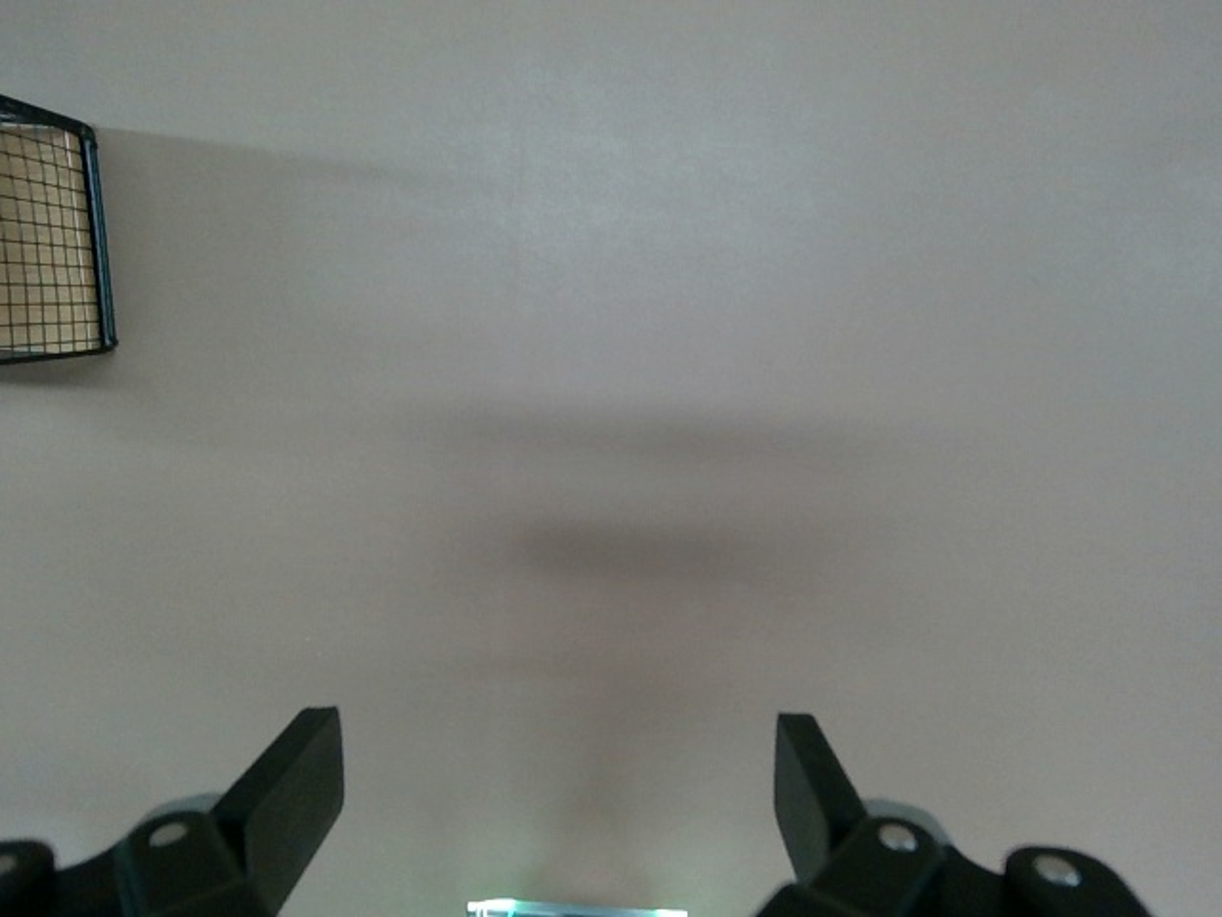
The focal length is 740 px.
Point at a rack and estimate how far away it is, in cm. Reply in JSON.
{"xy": [50, 230], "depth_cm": 50.7}
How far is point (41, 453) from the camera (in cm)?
57.1
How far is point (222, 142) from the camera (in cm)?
51.7
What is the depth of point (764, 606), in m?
0.59
